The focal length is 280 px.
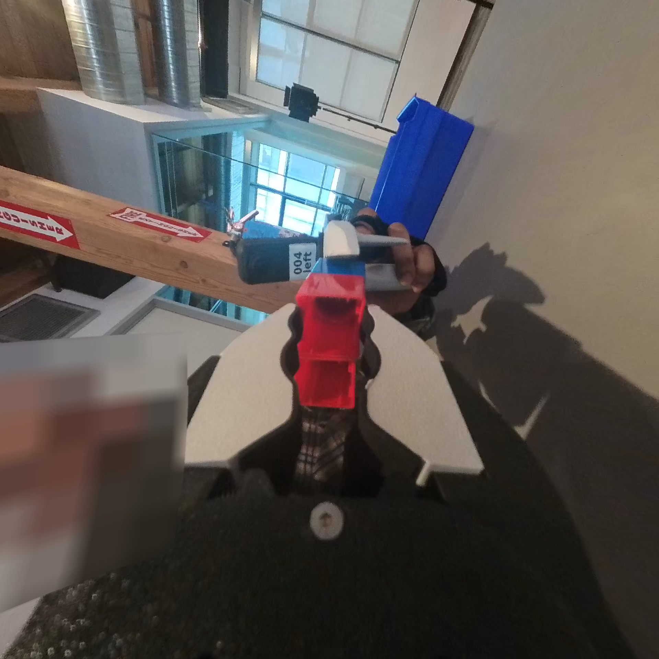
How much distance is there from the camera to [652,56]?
16.9cm

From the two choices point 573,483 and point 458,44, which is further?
point 458,44

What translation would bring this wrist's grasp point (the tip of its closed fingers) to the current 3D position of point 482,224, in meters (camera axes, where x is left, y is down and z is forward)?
(-0.174, -0.111, 0.172)

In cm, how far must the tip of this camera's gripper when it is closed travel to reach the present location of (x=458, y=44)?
546.0

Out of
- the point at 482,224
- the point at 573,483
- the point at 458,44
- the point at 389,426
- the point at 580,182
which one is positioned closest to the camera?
the point at 389,426

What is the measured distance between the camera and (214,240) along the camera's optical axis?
939mm

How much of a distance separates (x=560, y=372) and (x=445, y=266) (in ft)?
0.793

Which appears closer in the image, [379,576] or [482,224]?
[379,576]

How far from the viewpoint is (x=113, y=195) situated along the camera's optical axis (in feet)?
7.219

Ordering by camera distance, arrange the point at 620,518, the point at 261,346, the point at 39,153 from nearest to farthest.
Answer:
the point at 261,346 → the point at 620,518 → the point at 39,153

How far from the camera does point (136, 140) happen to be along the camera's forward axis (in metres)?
1.969

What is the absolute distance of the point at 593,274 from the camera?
0.166 metres

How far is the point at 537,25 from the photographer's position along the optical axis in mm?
320

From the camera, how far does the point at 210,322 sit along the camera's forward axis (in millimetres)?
2624

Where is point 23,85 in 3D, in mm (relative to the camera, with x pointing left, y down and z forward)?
(2073, -1654, 1875)

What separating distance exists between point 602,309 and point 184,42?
3.736m

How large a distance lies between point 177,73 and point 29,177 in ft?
8.184

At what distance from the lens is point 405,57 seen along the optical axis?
382.7 cm

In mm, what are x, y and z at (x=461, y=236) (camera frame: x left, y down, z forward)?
(-170, -119, 357)

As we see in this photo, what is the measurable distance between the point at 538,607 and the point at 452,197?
48.7 cm

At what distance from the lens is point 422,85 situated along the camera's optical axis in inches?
155.64

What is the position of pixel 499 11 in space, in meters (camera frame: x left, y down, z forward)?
(-0.281, -0.527, 0.458)

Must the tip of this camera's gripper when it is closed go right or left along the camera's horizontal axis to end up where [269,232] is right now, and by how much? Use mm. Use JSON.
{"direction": "left", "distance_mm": 180}

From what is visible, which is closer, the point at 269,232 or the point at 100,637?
the point at 100,637

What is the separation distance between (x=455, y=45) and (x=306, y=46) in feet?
6.643

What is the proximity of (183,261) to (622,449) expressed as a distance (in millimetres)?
1017

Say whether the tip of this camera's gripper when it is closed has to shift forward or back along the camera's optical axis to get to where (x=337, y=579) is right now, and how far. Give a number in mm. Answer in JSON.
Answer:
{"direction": "back", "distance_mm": 101}
